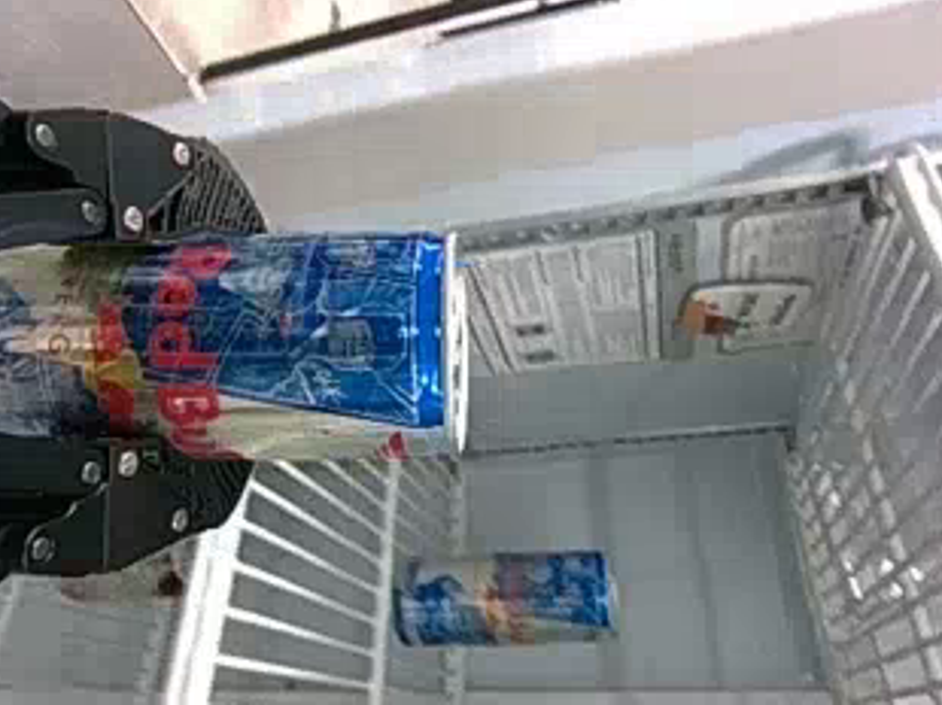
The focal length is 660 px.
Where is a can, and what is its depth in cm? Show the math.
Pixel: (502, 600)
Opposite edges: (395, 604), (614, 595)
Apparent size = √((614 - 395)² + (604 - 595)²) = 219 px
Real size ≈ 13.0 cm
Distance from the camera = focal length · real size / apparent size = 660 · 13.0 / 219 = 39.2 cm
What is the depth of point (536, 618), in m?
0.380
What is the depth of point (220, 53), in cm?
127.9
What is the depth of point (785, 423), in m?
0.523
